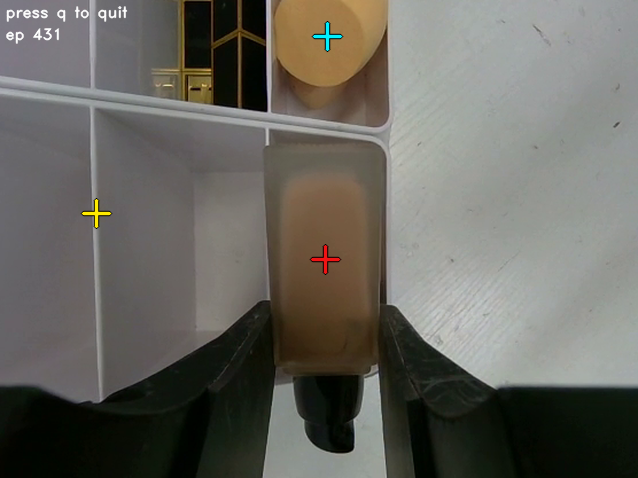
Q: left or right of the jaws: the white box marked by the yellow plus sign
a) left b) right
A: a) left
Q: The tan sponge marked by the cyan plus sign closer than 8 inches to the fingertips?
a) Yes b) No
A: a) Yes
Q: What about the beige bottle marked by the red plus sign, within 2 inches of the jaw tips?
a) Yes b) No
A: a) Yes
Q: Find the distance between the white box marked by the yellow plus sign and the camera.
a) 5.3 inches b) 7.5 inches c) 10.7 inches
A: a) 5.3 inches
